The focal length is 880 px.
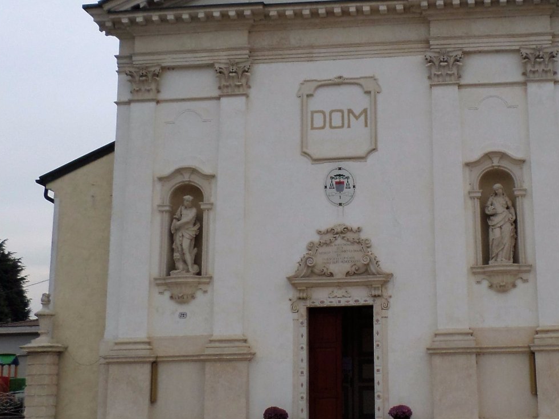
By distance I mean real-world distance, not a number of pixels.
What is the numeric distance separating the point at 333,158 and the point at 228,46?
365cm

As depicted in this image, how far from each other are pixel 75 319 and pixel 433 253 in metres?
8.20

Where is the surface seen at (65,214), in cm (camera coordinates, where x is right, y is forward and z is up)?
(-495, 2138, -8)

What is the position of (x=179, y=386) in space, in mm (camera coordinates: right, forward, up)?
(-2082, 19281, -3736)

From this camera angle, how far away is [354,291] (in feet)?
61.9

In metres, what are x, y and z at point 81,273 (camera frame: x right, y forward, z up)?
(-4.45, 20.87, -1.42)

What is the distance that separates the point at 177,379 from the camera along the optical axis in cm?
1934

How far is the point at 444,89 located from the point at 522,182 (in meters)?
2.67

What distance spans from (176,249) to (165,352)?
7.27 ft

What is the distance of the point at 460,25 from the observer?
1924 cm

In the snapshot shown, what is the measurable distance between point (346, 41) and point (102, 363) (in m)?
8.84

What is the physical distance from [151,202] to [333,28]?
5.71 metres

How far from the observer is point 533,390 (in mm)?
17741

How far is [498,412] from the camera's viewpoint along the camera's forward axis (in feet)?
58.6

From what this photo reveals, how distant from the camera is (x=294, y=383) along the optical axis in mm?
18836

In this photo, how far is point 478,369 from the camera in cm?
1804

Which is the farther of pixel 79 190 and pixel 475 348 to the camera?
pixel 79 190

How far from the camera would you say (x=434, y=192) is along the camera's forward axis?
18.8 m

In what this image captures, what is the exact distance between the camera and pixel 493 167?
18.8m
